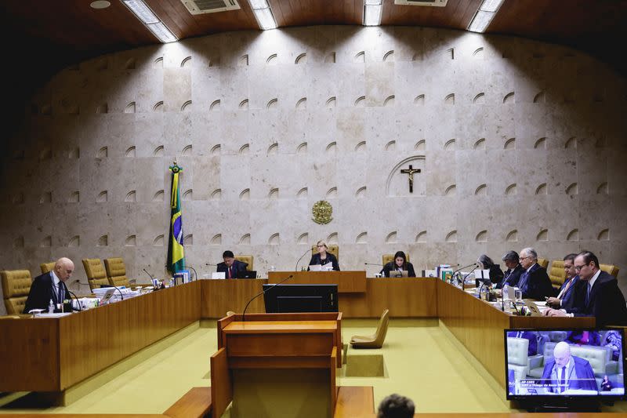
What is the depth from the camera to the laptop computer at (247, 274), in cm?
896.9
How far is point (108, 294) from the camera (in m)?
5.785
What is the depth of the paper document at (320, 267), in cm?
868.8
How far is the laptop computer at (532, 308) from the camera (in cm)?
462.9
